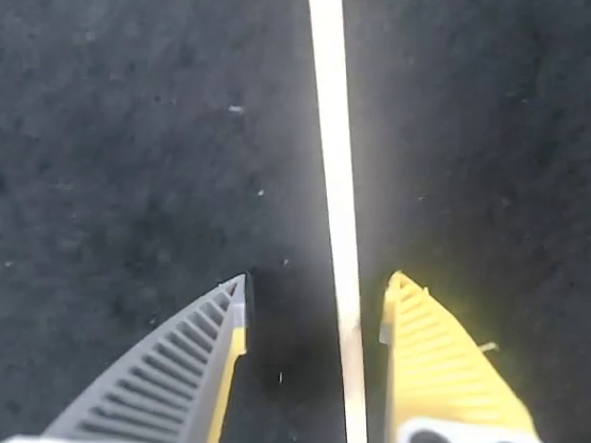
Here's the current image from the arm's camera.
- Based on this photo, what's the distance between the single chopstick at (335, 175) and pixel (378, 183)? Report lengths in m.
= 0.010
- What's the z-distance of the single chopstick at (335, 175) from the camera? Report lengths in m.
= 0.109
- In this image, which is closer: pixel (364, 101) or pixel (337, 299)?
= pixel (364, 101)
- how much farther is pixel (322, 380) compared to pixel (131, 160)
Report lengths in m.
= 0.027
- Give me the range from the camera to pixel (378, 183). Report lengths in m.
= 0.110
